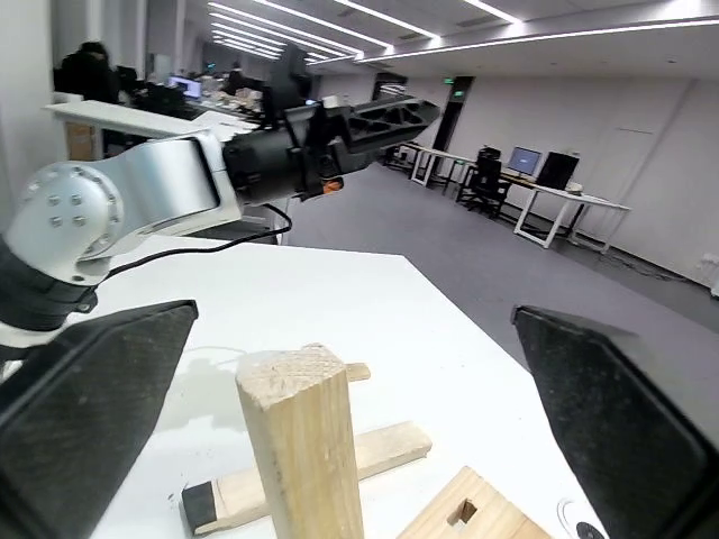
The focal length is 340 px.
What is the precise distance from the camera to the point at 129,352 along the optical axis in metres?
0.068

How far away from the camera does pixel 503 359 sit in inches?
22.97

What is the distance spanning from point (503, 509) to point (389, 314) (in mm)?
370

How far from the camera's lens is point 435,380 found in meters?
0.492

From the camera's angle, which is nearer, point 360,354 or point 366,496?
point 366,496

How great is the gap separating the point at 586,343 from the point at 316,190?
214 millimetres

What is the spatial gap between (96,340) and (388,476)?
33.7 cm

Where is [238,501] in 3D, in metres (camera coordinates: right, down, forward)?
(-0.093, 0.166, 0.267)

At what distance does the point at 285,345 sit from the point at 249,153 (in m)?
0.314

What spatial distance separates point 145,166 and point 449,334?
536 millimetres

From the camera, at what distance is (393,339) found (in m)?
0.562

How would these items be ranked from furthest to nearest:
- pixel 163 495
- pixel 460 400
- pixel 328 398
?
pixel 460 400 > pixel 163 495 > pixel 328 398

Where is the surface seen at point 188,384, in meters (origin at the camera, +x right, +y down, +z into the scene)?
(-0.189, 0.107, 0.382)

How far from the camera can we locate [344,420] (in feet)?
0.431

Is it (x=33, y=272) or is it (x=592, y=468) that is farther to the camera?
(x=33, y=272)

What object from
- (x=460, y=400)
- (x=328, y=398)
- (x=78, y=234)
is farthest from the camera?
(x=460, y=400)

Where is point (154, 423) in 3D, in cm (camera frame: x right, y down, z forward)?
(-4.6, 3.0, 7.7)

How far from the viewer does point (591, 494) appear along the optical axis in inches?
2.61

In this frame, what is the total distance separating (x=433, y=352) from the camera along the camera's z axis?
0.557m

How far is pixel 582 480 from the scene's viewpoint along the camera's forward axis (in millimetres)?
69

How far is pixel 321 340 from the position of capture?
0.516 metres

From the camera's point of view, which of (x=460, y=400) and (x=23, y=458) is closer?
(x=23, y=458)

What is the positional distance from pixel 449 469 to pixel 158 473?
0.912 feet
